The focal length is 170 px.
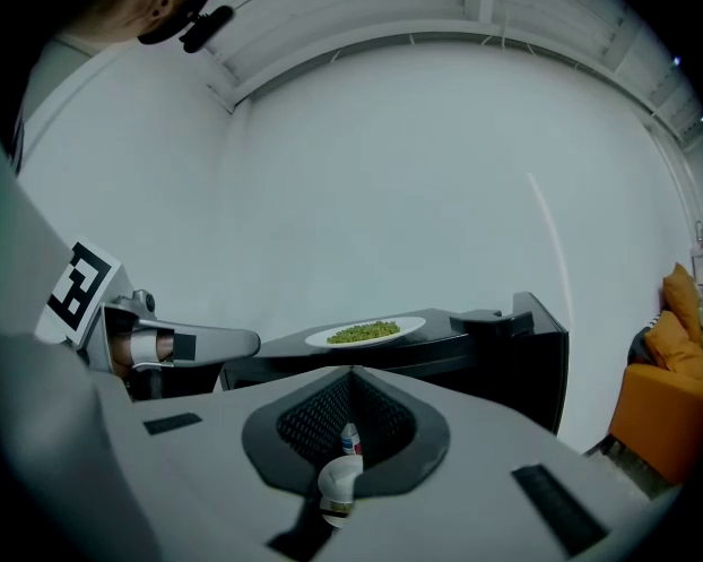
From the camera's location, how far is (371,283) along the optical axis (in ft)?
1.666

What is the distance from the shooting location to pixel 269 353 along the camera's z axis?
0.189 metres

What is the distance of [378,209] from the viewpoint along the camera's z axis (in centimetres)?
51.7

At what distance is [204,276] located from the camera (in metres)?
0.648

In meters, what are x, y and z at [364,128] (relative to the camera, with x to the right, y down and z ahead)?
(0.051, -0.619, 0.554)

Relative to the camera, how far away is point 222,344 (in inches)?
4.56

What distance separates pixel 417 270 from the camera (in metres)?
0.473

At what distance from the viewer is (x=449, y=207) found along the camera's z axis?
0.456 metres

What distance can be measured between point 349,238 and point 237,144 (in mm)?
1011

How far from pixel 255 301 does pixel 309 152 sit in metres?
0.659

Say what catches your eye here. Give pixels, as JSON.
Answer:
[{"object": "open door", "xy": [534, 355]}, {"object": "plate", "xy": [364, 330]}]

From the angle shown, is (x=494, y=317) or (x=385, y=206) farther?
(x=385, y=206)

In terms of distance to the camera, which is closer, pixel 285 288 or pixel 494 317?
pixel 494 317

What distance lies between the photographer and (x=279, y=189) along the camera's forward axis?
0.635 metres

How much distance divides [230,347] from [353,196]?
1.822 ft

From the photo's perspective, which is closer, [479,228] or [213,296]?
[479,228]

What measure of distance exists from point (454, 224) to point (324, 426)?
1.815ft

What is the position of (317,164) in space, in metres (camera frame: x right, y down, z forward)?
(-0.138, -0.463, 0.596)
